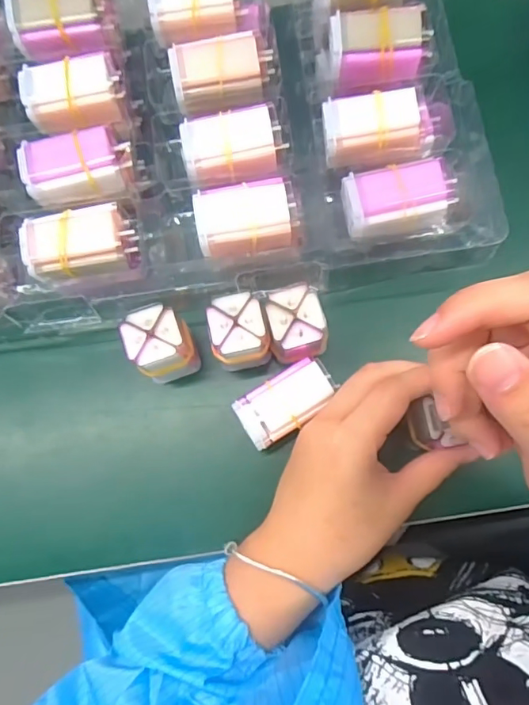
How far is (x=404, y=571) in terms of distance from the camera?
33.0 cm

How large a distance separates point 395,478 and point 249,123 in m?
0.224

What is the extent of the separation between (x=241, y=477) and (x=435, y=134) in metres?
0.262

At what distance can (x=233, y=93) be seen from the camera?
31.2 centimetres

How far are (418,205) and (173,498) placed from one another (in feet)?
0.768

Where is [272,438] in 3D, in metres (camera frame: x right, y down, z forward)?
(0.005, 0.052, 0.299)

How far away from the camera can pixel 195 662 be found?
0.252 meters

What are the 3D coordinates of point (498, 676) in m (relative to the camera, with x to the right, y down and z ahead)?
(0.095, 0.131, 0.201)

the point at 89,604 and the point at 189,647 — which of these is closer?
the point at 189,647

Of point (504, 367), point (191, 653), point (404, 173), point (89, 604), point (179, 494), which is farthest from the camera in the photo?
point (89, 604)

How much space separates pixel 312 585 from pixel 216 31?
347mm

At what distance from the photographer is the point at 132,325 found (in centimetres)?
28.9

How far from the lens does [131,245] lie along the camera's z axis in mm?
302

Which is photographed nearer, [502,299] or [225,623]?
[502,299]

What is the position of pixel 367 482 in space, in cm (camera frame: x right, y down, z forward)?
(5.2, 6.7, 25.4)

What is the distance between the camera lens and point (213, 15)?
0.323 meters

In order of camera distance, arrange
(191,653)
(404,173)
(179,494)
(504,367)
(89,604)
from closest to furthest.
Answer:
(504,367) < (191,653) < (404,173) < (179,494) < (89,604)

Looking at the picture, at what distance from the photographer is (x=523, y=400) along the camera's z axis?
15.7 centimetres

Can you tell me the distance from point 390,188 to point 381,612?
0.250 meters

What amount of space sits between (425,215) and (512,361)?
6.13 inches

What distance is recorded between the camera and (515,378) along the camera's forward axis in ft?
0.518

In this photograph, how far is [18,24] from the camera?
1.047 feet

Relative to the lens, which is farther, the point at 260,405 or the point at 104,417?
the point at 104,417
